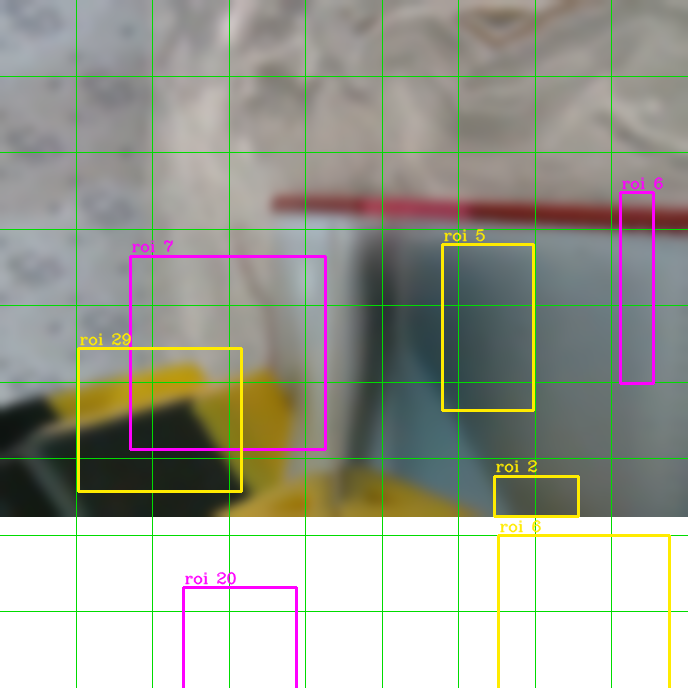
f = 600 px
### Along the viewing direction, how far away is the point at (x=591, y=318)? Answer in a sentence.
The depth is 0.077 m.

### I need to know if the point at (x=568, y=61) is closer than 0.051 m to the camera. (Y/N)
N

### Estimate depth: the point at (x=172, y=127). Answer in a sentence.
The camera is 0.399 m from the point at (x=172, y=127).

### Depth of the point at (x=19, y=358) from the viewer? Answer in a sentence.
I'd estimate 0.555 m.

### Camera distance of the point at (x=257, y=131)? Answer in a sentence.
It's roughly 0.230 m from the lens.

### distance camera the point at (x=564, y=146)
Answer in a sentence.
The camera is 0.091 m from the point at (x=564, y=146).

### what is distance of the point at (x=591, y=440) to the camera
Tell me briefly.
Around 0.077 m.

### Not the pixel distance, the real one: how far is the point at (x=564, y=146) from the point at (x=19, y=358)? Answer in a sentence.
I get 0.590 m.

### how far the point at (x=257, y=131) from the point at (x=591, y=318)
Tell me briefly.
Around 0.176 m.

